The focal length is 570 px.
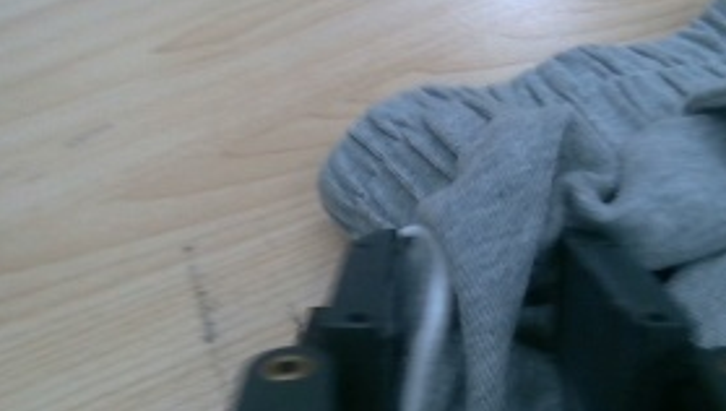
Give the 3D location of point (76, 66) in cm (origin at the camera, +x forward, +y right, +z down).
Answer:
(20.2, -9.4, -4.6)

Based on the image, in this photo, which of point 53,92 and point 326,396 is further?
point 53,92

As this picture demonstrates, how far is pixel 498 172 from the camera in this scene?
10.2 centimetres

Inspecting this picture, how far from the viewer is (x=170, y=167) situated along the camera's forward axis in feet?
0.559

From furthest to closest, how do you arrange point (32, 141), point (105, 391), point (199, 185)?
point (32, 141) > point (199, 185) > point (105, 391)

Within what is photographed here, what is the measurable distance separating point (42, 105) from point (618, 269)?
0.183 m

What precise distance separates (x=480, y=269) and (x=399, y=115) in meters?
0.063

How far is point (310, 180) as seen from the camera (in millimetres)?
160

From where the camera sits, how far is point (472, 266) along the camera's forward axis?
0.309 ft

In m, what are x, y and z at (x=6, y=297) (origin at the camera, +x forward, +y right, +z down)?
(0.154, -0.092, 0.024)

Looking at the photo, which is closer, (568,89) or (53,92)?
(568,89)

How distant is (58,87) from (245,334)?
0.379ft

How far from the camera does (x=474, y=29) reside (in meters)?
0.183

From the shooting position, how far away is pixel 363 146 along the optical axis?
14.4cm

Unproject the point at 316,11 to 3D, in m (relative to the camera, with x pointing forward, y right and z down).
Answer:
(0.200, -0.015, -0.066)

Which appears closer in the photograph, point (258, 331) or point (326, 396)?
point (326, 396)

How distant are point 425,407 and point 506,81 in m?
0.112

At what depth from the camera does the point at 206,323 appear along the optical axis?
0.461ft

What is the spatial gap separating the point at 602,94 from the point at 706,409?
0.102 m

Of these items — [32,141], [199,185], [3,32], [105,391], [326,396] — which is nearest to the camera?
[326,396]

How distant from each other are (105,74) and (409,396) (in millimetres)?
161

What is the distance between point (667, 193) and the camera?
9.4 cm

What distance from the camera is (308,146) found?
167mm
